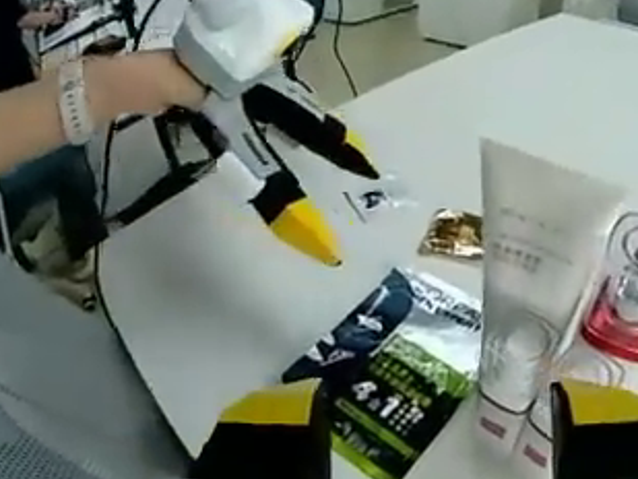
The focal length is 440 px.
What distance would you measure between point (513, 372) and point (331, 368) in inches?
6.38

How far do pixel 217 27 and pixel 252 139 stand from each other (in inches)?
2.89

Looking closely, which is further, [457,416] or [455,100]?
[455,100]

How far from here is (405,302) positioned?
13.08 inches

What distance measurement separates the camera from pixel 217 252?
427 millimetres

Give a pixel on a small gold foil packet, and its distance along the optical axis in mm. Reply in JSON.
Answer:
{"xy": [451, 236], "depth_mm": 377}

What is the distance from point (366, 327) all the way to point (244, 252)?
153 mm

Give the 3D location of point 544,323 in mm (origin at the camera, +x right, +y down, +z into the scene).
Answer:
(93, 38, 165)

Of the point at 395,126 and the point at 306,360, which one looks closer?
the point at 306,360

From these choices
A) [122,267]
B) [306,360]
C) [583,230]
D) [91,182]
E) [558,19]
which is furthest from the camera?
[91,182]

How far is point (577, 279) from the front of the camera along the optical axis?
148 mm

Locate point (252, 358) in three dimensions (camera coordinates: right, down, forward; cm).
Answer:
(-5.4, 9.0, 32.6)

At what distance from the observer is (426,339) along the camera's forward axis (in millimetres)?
301

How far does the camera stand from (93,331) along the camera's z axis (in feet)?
1.232

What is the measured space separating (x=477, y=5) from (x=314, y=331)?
2740 mm

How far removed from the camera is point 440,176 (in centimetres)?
44.8

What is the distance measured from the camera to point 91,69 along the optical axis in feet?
0.852

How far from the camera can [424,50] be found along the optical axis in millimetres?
2741
